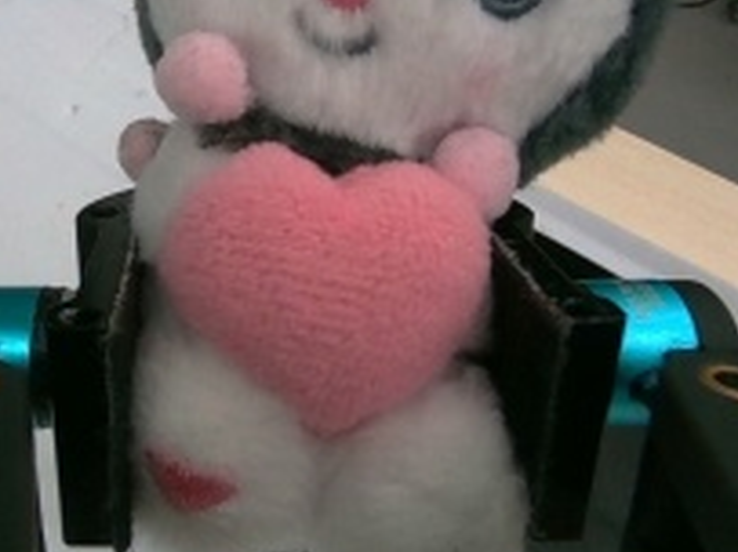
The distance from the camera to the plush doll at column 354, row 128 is 8.2 cm.
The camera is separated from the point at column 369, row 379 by 7.9 cm.
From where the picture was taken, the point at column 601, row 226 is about 34.3 cm away.
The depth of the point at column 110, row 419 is 7.3 cm.
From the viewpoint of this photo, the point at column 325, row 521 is 8.2 cm away.
